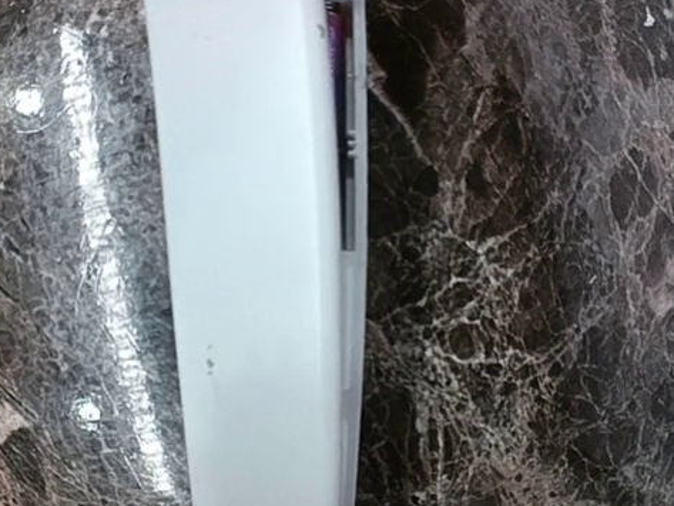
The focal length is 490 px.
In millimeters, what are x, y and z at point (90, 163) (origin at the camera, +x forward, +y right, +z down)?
(101, -56, -22)

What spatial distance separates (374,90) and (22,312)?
99mm

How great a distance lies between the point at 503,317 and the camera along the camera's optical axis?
0.105 meters

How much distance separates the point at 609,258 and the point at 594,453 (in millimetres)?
50

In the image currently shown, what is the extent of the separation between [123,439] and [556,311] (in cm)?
10.7

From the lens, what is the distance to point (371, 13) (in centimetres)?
10.2

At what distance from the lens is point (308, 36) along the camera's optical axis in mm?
60

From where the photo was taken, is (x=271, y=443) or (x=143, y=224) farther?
(x=143, y=224)

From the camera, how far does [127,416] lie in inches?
4.09

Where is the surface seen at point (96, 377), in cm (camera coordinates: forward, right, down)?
(10.3, -5.7, 2.9)

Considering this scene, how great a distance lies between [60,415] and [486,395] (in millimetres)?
104

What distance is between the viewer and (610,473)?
0.354 feet

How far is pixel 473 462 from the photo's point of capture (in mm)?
107

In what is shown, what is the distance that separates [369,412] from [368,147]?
0.190ft

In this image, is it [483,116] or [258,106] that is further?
[483,116]

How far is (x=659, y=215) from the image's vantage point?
0.105 meters

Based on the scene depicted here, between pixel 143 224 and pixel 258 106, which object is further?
pixel 143 224

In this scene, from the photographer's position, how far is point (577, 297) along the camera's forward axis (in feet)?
0.346

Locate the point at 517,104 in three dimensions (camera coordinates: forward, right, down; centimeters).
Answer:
(10.3, 4.2, -3.4)

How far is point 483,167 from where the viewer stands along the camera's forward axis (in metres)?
0.104

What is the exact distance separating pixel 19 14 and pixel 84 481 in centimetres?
12.5
